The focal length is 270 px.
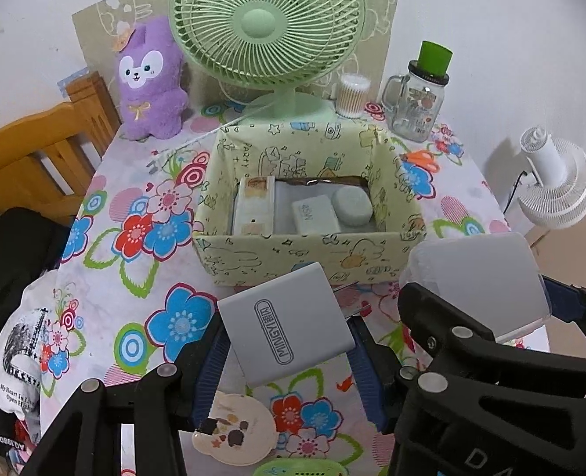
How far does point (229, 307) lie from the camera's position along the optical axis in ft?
0.330

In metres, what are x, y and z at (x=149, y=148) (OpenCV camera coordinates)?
(-0.253, -0.162, 0.411)

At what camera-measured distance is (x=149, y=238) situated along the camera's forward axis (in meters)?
0.314

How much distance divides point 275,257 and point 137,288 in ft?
0.598

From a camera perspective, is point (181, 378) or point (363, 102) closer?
point (181, 378)

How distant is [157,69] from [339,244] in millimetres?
397

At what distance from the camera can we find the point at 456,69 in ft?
1.422

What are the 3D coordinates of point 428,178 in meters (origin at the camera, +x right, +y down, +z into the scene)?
(0.219, -0.098, 0.391)

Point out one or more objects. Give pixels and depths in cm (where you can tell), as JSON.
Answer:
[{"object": "grey plug adapter", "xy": [287, 329], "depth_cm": 9.8}, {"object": "white fan", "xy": [555, 180]}, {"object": "green cap", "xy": [435, 58], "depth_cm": 30.6}, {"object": "rounded pale green case", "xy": [353, 204], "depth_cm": 31.8}, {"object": "white rectangular charger", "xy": [316, 215], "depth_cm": 29.7}, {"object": "long cream box", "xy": [252, 206], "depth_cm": 30.7}]

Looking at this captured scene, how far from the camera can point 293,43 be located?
229 millimetres

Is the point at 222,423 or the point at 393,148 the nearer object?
the point at 222,423

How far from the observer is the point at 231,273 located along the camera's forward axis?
9.81 inches

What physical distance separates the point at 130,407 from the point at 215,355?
3.8 centimetres

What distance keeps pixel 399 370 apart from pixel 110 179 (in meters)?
0.475

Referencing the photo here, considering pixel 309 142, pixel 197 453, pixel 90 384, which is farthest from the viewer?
pixel 309 142

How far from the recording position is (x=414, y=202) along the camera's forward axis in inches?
9.03

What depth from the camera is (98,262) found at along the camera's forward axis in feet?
0.956

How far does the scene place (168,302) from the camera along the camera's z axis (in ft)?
0.887
